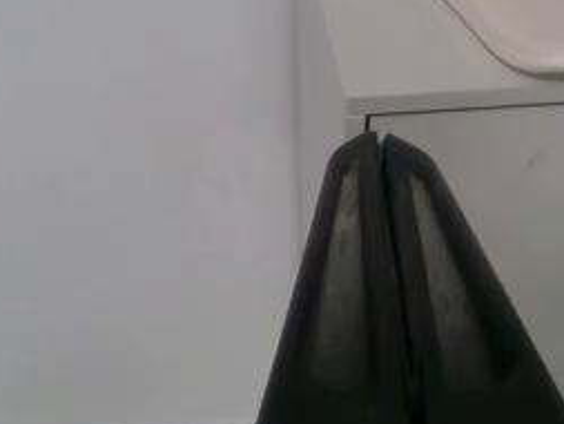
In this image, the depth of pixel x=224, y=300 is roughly 30.0 in.
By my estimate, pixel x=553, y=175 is 13.3 in from the camera.
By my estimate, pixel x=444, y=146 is 12.5 in from the camera.
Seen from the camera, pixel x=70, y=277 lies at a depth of 28.4 in.
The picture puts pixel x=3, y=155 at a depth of 24.7 in.
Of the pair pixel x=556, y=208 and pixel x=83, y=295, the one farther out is pixel x=83, y=295.
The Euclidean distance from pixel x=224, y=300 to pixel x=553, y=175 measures 18.7 in.
